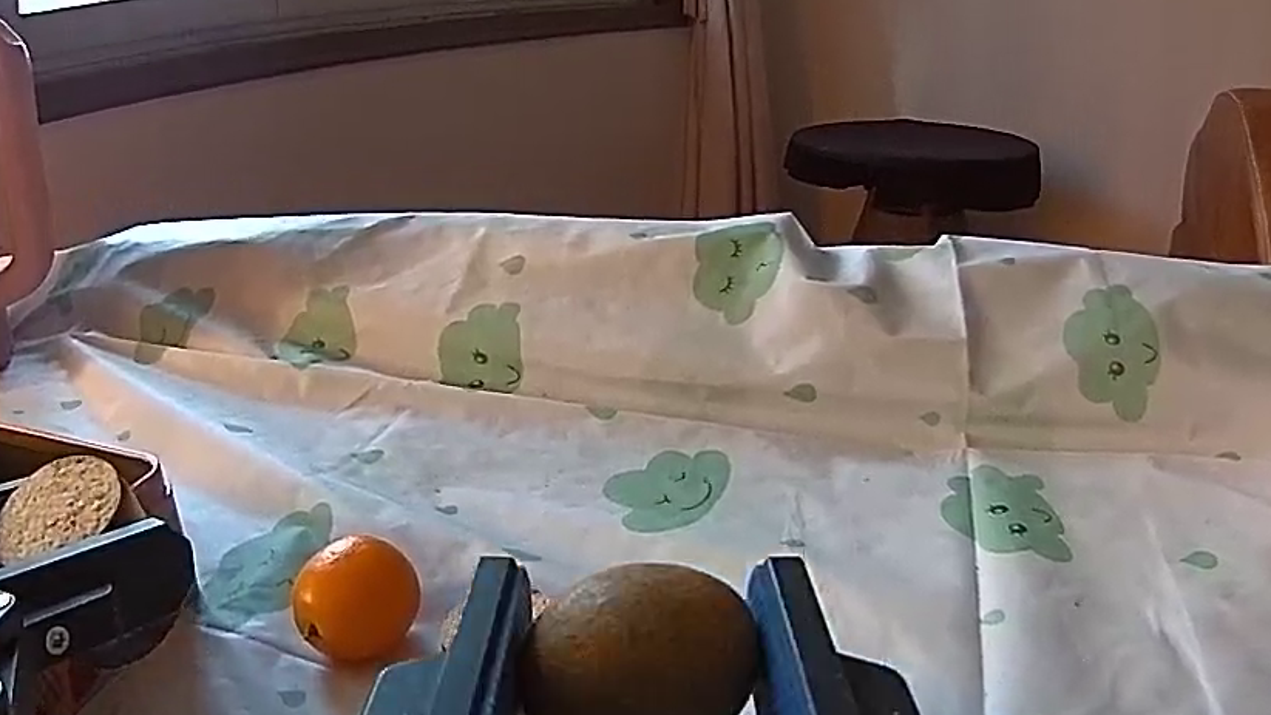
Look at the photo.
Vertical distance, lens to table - 7.0 in.
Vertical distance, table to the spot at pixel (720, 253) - 2.0 in.
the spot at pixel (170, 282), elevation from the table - 1.4 in.
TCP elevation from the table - 3.9 in.
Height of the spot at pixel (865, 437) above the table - 0.0 in.
